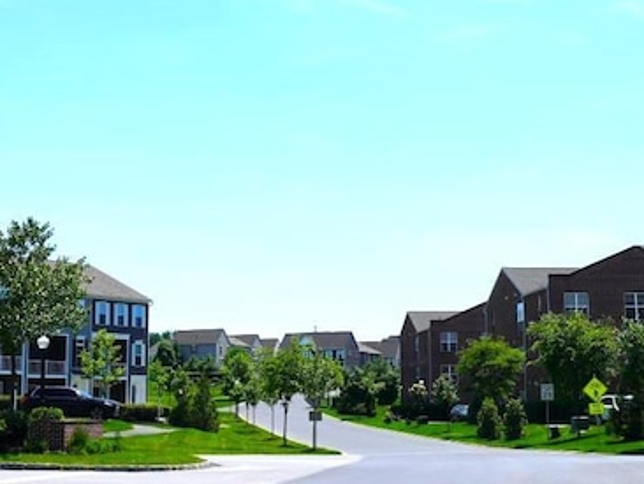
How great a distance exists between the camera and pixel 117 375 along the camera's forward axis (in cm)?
6805

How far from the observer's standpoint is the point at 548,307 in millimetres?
76602

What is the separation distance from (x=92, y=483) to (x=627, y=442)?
29162 millimetres

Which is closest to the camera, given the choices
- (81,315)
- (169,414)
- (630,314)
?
(81,315)

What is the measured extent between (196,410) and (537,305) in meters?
32.9

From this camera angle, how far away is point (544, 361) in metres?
58.7

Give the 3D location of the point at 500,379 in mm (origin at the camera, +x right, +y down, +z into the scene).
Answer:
(10715, 8223, 70348)

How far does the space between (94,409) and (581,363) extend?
2411cm

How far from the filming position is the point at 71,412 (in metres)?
48.0

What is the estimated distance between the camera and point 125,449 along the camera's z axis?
3397cm

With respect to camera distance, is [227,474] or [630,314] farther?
[630,314]

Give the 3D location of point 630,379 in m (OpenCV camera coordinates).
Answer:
(12.07, 5.35, 45.95)

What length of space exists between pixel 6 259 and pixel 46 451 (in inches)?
239

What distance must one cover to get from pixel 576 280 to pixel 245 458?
139ft

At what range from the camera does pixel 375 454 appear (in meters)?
44.3

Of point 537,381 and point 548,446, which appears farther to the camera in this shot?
point 537,381

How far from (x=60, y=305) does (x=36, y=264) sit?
150 cm

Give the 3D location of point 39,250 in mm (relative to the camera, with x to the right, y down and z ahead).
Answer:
(-8469, 264, 34586)

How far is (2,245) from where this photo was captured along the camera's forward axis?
112ft

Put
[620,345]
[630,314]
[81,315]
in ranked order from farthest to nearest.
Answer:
1. [630,314]
2. [620,345]
3. [81,315]

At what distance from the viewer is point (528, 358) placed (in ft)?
256

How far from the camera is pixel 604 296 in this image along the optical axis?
246 feet

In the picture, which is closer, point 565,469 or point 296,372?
point 565,469
